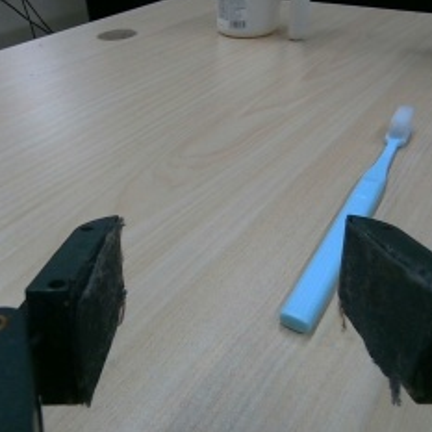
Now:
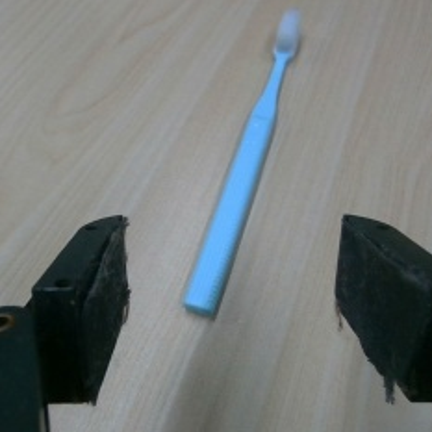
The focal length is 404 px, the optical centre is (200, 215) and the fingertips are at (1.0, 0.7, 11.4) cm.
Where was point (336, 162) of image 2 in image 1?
out of view
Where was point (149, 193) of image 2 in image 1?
[256, 223]
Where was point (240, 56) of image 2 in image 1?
[352, 138]
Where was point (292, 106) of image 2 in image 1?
[401, 180]
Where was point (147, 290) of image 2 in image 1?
[242, 300]
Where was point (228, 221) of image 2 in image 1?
[334, 254]
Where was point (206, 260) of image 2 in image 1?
[308, 282]
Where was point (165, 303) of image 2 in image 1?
[260, 314]
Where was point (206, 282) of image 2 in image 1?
[303, 304]
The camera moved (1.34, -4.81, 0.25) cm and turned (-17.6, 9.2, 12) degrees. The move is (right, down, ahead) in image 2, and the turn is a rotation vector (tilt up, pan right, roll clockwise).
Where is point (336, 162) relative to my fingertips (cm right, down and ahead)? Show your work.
Same point in image 1: out of view, so can't triangulate
Depth ≈ 18.9 cm
Right of the camera = (x − centre x) × depth ÷ focal length = (336 − 200) × 18.9 ÷ 404 = 6.4 cm
Down from the camera = (y − centre y) × depth ÷ focal length = (162 − 215) × 18.9 ÷ 404 = -2.5 cm
From the fingertips = (right, down, depth) − fingertips = (6.4, -2.5, 18.9) − (1.0, 0.7, 11.4) = (5.4, -3.2, 7.5) cm
Between the fingers? no
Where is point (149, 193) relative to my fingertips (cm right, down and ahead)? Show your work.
Same point in image 1: (256, 223)
Lens distortion: small
Without the rotation = (256, 223) rotated by (17.6, -9.2, -12) degrees = (179, 91)
Disparity in y = 91 − 193 = -102 px
Pixels from centre = 91 − 215 = -124 px
Depth = (focal length × move down − pixels from centre × move ahead) ÷ disparity = (404 × (-4.81) − (-124) × 0.25) ÷ (-102) = (-1943.24 − (-31)) ÷ (-102) = -1912.24 ÷ (-102) = 18.7 cm
Right of the camera = (x − centre x) × depth ÷ focal length = (149 − 200) × 18.7 ÷ 404 = -2.4 cm
Down from the camera = (y − centre y) × depth ÷ focal length = (193 − 215) × 18.7 ÷ 404 = -1.0 cm
From the fingertips = (right, down, depth) − fingertips = (-2.4, -1.0, 18.7) − (1.0, 0.7, 11.4) = (-3.4, -1.7, 7.3) cm
Between the fingers? no
